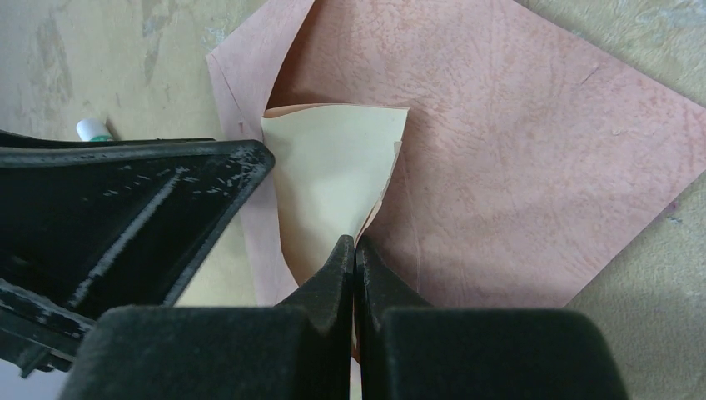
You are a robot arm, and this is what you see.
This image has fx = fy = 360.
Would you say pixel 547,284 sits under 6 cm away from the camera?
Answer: no
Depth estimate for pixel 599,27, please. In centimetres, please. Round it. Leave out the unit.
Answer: 9
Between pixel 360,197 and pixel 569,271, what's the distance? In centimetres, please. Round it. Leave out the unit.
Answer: 8
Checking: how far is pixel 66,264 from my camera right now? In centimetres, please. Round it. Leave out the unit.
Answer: 11
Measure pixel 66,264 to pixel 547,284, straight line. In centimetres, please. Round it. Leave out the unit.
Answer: 15
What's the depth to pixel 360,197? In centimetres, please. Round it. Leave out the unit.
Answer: 14
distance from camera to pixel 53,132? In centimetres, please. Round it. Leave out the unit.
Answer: 39
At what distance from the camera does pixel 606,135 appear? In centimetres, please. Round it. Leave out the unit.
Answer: 10
